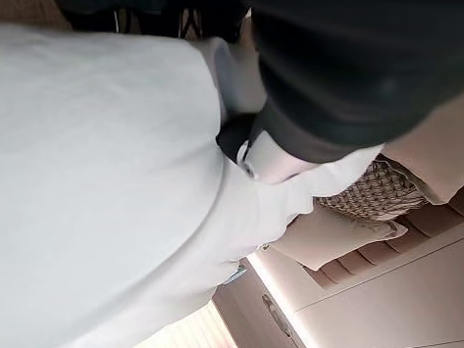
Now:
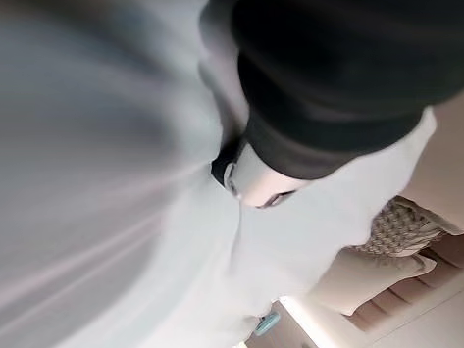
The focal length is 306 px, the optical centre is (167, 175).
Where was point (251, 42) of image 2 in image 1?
on the gripper
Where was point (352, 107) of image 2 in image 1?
on the gripper
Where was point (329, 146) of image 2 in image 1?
on the gripper
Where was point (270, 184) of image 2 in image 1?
on the gripper
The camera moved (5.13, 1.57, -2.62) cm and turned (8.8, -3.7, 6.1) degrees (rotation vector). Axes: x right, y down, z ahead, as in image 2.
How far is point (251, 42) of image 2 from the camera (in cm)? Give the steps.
Match in image 1: it moves with the camera, so can't triangulate
Estimated depth ~ 6.0 cm
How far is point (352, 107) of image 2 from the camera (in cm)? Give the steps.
Match in image 1: it moves with the camera, so can't triangulate
Estimated depth ~ 5.8 cm
